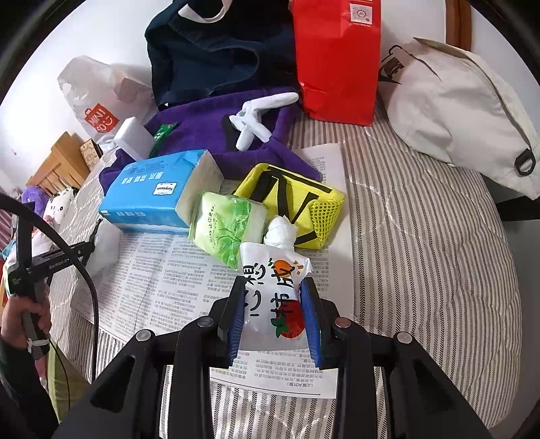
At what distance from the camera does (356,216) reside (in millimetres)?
198

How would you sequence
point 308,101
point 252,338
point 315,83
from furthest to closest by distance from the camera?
point 308,101 → point 315,83 → point 252,338

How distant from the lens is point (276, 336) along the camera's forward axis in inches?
3.86

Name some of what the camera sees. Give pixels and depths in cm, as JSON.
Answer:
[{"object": "printed pouch", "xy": [274, 290], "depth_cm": 11.0}]

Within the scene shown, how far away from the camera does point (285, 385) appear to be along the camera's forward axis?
12.5 cm

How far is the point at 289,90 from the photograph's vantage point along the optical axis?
12.13 inches

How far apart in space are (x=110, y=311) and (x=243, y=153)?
0.252 m

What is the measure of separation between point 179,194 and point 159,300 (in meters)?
0.110

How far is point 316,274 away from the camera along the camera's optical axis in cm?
17.4

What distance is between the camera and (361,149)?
250mm

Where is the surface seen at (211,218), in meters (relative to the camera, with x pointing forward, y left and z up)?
(0.174, 0.054, 0.010)

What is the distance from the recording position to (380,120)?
0.923 feet

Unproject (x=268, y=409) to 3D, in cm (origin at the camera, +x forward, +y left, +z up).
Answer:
(12.2, 0.5, -14.5)

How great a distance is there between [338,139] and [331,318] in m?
0.260

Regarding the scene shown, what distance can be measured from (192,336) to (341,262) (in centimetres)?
14.2

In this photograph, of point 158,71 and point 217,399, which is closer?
point 217,399

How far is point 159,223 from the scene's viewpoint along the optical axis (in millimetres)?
200

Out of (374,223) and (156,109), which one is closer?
(374,223)
